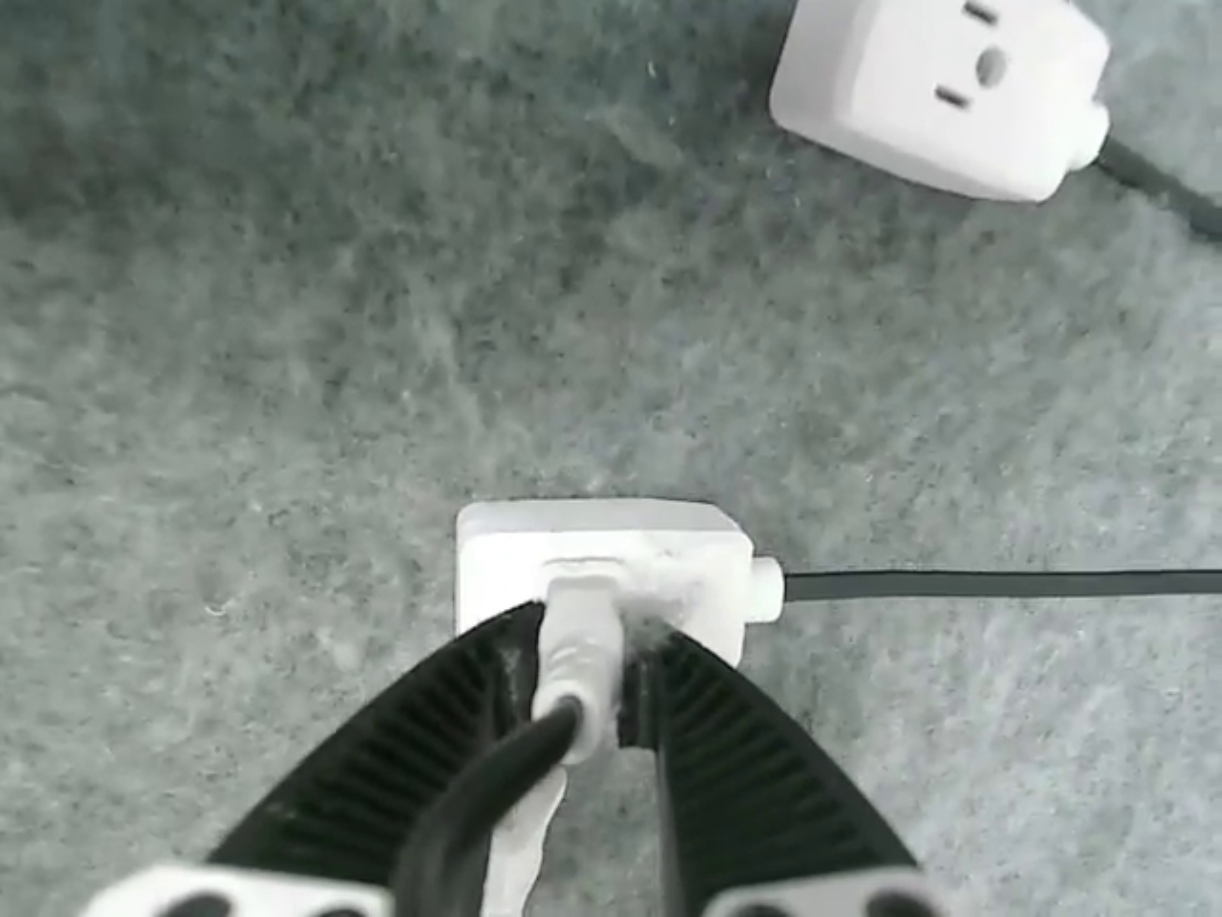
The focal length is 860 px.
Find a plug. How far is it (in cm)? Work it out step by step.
Position in the image: (965, 96)
Edges: (770, 101), (1095, 101)
Size in pixels = 1095 - 770 = 325 px
Physical size ≈ 5.2 cm
Depth = focal length × physical size / size in pixels = 860 × 5.2 / 325 = 13.8 cm
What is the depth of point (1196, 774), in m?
0.218
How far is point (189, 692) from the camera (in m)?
0.147
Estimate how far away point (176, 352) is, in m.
0.131
